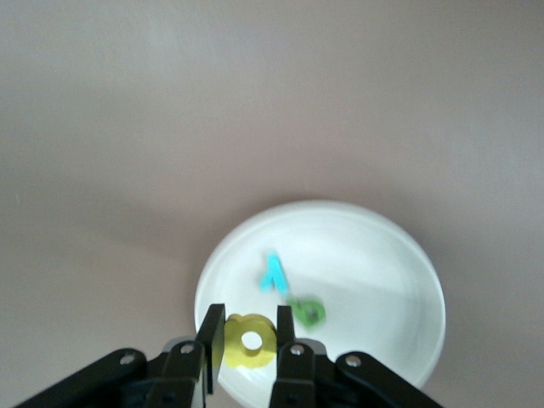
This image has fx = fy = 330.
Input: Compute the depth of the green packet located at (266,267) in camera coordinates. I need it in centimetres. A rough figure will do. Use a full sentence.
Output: I can't tell, because I don't see any green packet.
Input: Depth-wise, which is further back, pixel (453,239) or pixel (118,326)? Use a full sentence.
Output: Between pixel (453,239) and pixel (118,326), the more distant from the lens is pixel (118,326).
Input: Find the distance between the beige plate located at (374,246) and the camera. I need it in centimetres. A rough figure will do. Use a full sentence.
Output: The depth of the beige plate located at (374,246) is 26 centimetres.
